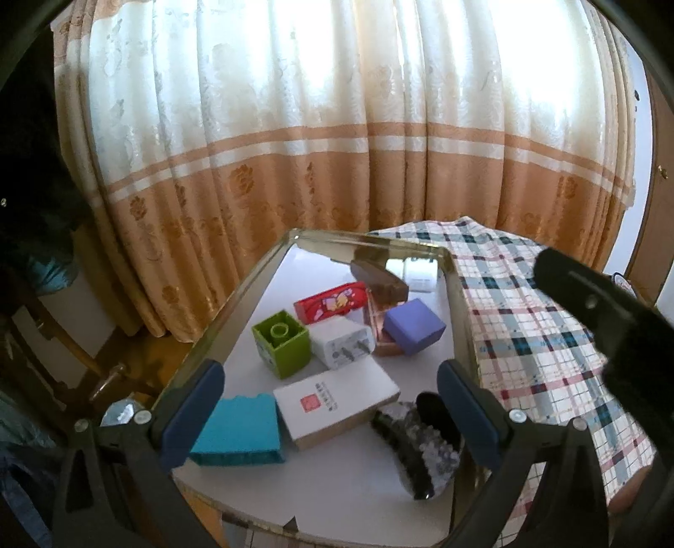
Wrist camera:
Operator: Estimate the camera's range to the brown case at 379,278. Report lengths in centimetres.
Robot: 25.2 centimetres
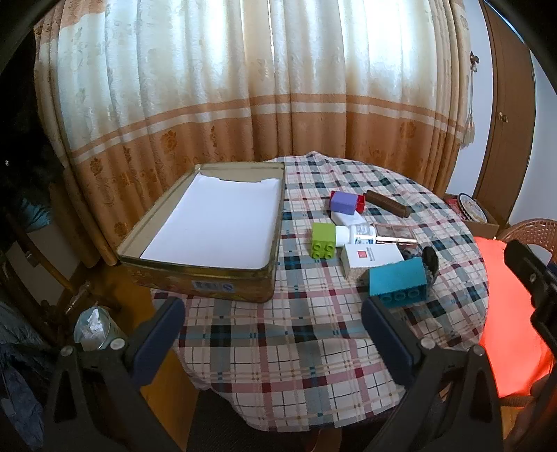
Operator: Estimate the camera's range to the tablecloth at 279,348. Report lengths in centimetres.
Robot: 17.8 centimetres
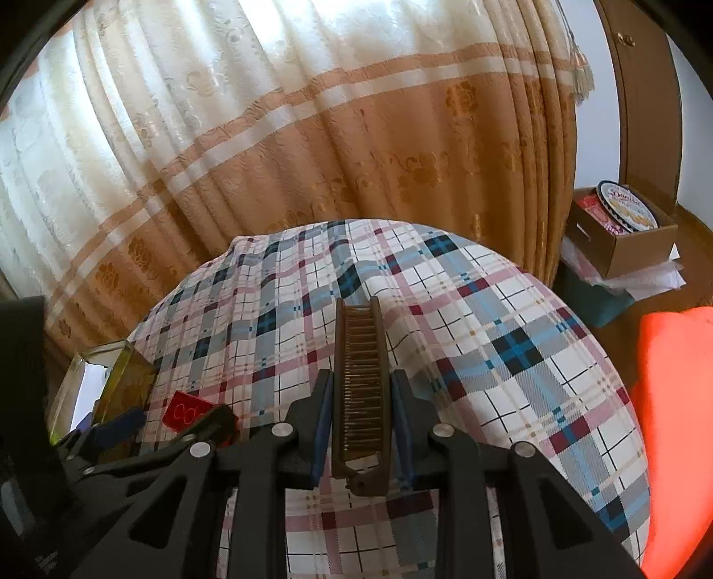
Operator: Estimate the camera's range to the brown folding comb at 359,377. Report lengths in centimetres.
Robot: 11.5 centimetres
